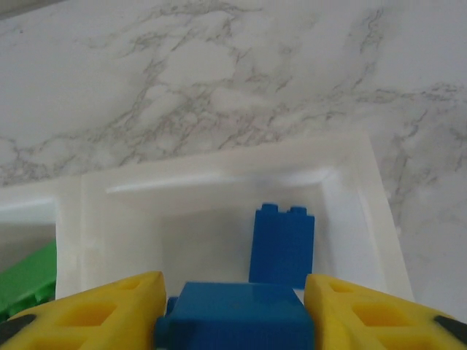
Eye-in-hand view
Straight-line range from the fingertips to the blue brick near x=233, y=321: 22 mm.
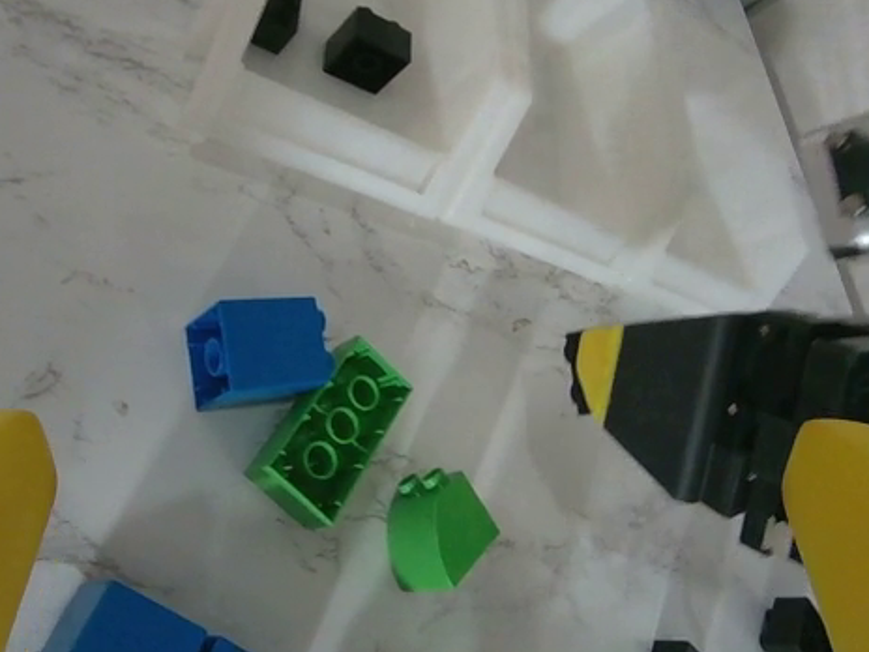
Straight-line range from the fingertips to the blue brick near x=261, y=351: 162 mm.
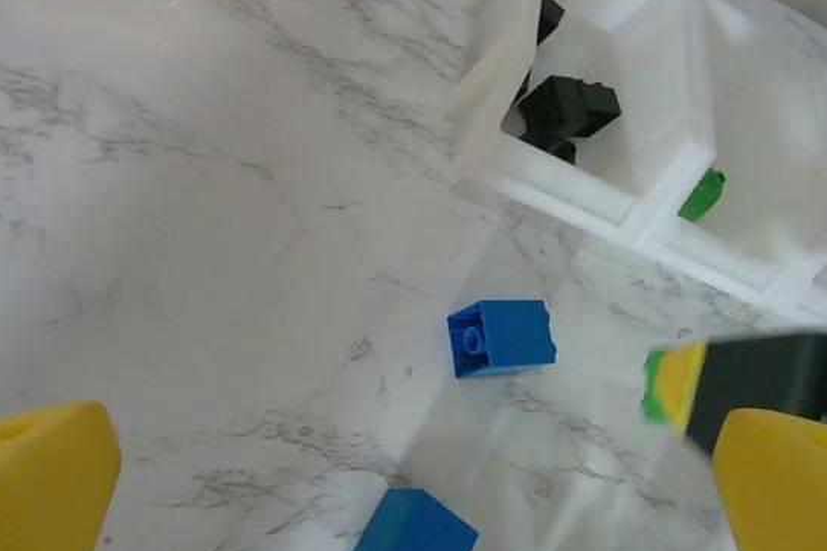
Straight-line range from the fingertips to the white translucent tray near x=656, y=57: 345 mm.
